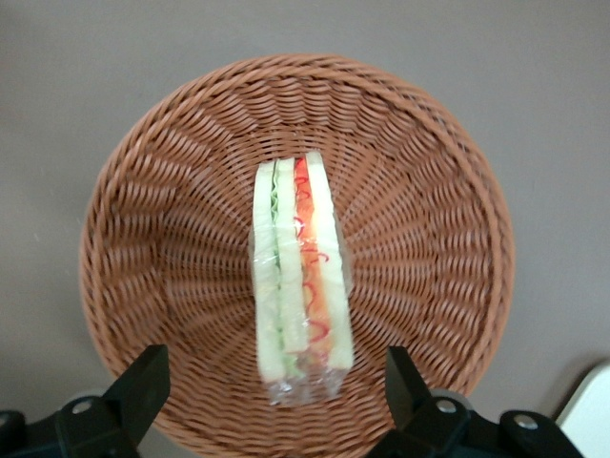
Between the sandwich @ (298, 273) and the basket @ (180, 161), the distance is 129 mm.
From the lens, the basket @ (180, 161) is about 265 mm away.
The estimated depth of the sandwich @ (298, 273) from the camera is 205 mm.
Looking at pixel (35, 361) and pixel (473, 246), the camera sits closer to pixel (473, 246).
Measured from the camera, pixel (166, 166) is 258 mm away.
